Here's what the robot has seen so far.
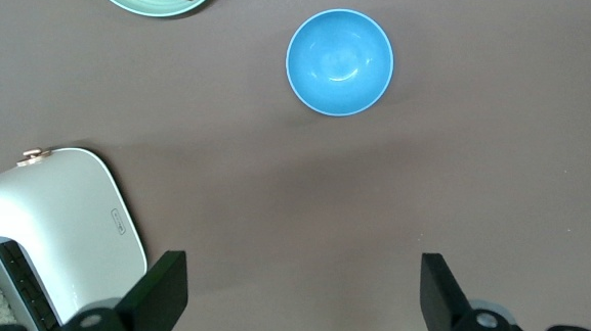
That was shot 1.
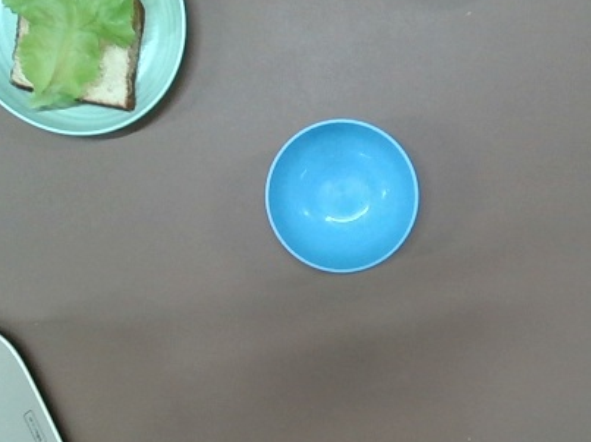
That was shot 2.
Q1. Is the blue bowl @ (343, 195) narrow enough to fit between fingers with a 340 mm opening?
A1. Yes

